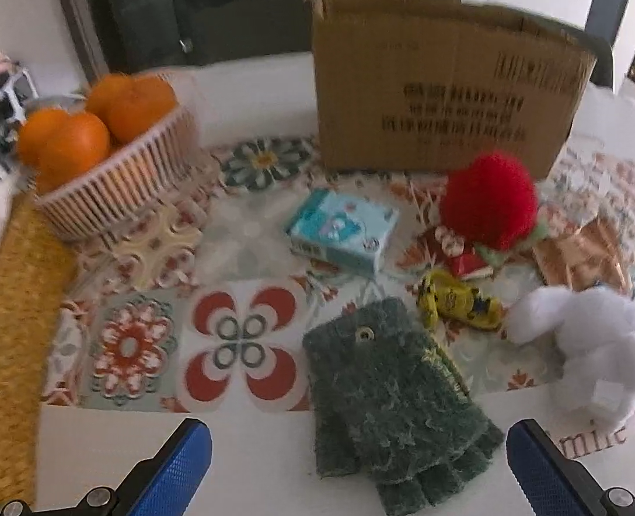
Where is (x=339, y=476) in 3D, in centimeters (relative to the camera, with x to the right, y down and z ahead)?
(1.0, 12.1, 17.4)

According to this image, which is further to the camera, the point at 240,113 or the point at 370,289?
the point at 240,113

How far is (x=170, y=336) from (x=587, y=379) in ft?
0.918

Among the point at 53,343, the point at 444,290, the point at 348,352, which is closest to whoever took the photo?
the point at 348,352

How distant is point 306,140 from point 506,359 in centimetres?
29.1

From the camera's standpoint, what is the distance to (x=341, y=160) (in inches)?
12.47

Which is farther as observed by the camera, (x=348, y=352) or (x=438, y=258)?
(x=438, y=258)

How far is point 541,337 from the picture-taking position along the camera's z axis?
0.214 meters

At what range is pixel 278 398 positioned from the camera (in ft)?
0.681

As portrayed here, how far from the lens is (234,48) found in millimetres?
567

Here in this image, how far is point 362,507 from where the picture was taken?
0.161 meters

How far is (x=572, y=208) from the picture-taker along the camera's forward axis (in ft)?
0.960

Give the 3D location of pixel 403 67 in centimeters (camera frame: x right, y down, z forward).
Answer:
(5.9, -14.6, 23.9)

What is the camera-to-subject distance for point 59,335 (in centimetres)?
25.4

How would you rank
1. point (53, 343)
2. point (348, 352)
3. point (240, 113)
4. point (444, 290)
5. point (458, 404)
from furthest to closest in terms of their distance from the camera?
point (240, 113)
point (53, 343)
point (444, 290)
point (348, 352)
point (458, 404)

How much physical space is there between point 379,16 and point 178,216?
239mm

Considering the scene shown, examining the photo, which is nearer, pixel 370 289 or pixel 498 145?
pixel 370 289

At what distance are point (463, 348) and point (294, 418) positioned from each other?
0.118 metres

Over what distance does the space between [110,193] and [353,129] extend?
22.4 centimetres

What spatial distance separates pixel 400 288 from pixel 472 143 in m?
0.154

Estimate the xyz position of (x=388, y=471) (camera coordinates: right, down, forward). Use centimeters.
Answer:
(3.4, 10.4, 15.1)

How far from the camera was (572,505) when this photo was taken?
5.1cm

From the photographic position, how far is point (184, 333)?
0.243 metres
